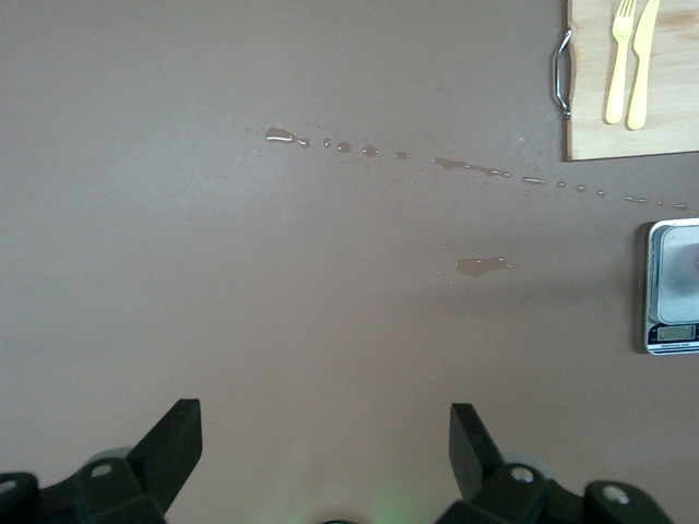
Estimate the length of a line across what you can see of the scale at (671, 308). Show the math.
Actual size ~ 20.1 cm
Edge pixels: (671, 221), (671, 353)
Size in pixels = 353 - 221 = 132 px
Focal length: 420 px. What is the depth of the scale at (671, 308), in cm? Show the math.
Depth = focal length * actual size / size in pixels = 420 * 20.1 / 132 = 64.0 cm
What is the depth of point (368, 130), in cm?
60.4
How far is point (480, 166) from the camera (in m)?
0.610
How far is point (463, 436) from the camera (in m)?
0.131
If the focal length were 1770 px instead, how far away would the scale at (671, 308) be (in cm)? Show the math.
Depth = focal length * actual size / size in pixels = 1770 * 20.1 / 132 = 269.5 cm
